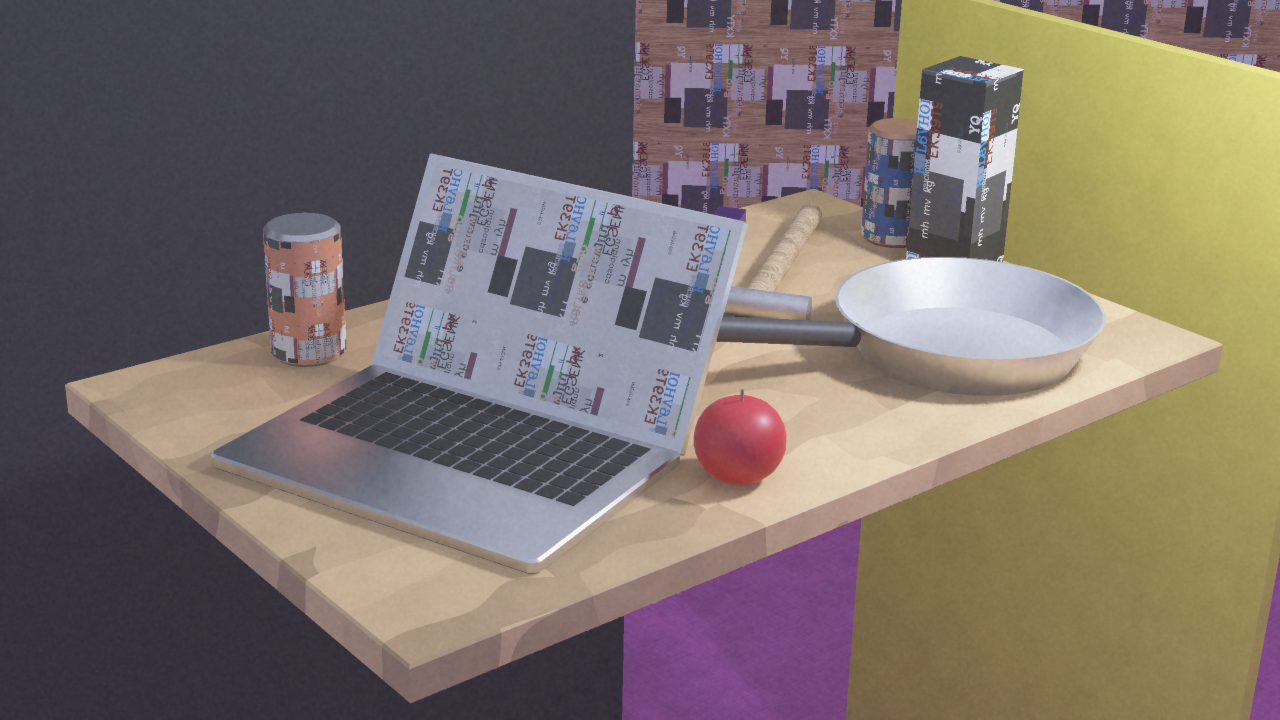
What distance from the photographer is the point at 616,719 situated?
8.847 ft

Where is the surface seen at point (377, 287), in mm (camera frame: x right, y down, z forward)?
(-307, -85, 2169)

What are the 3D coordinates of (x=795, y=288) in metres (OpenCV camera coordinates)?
(0.152, -0.070, 1.809)

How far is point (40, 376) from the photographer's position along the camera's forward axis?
1933 mm

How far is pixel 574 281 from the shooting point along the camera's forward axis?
151.8 centimetres

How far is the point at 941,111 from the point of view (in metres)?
1.785

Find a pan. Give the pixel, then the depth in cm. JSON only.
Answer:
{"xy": [950, 323], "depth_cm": 172.5}

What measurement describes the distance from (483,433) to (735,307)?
0.348 m

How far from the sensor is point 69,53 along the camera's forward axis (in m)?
1.837

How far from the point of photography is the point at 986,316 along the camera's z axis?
1742 mm

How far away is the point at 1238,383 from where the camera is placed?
6.110 ft

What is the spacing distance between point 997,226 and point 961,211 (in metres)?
0.058

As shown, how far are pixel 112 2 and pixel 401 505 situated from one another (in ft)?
2.476

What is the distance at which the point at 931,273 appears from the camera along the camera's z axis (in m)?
1.763

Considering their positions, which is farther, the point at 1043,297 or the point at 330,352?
the point at 1043,297

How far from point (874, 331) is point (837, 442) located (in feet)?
0.750

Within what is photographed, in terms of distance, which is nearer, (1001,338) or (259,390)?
(259,390)

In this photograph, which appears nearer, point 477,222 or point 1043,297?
point 477,222
